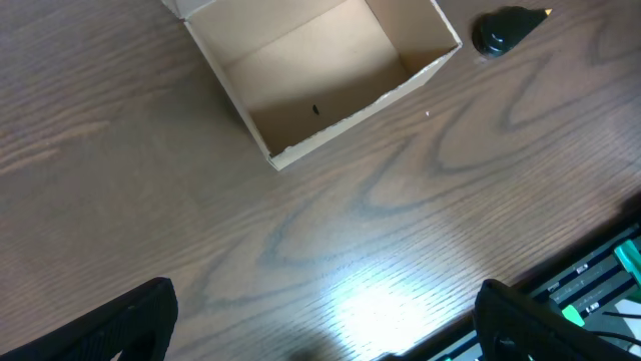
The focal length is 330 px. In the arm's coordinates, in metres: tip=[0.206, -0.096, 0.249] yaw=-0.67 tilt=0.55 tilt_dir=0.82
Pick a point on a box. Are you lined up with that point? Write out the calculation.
Box: pixel (316, 60)
Where the gripper would land: (309, 234)
Gap right in the picture ≈ 0.005 m
Gap up in the picture ≈ 0.195 m
Picture right, in the arm's axes = (cos(yaw), sin(yaw)) = (cos(-0.67), sin(-0.67)) = (0.784, -0.621)
Picture up, in the arm's axes = (-sin(yaw), cos(yaw)) = (0.621, 0.784)
Move = gap right * picture right + gap up * picture up = 0.005 * (0.784, -0.621) + 0.195 * (0.621, 0.784) = (0.125, 0.150) m
Target = tip + move = (0.206, -0.096) + (0.125, 0.150) = (0.331, 0.054) m
Length of the move = sqrt(0.125^2 + 0.150^2) = 0.195 m
Lined up (within 0.02 m)? 0.195 >= 0.02, so no
